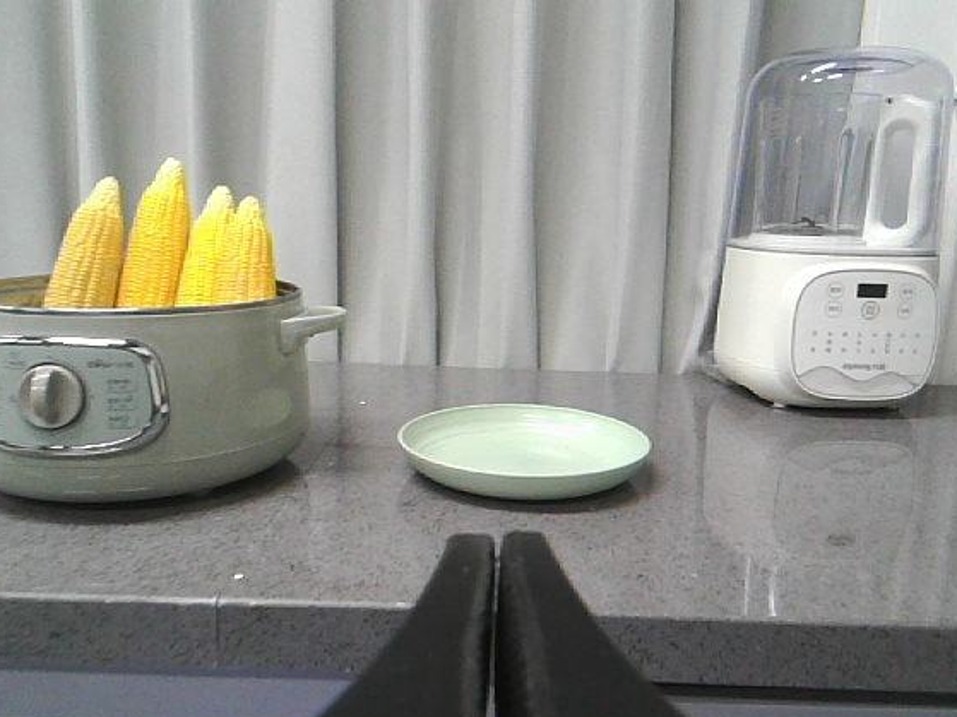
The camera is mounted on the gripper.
What would the coordinates of the white blender be in the camera's reference frame (x right, y down, z forward), in m? Answer: (0.323, -0.065, 0.844)
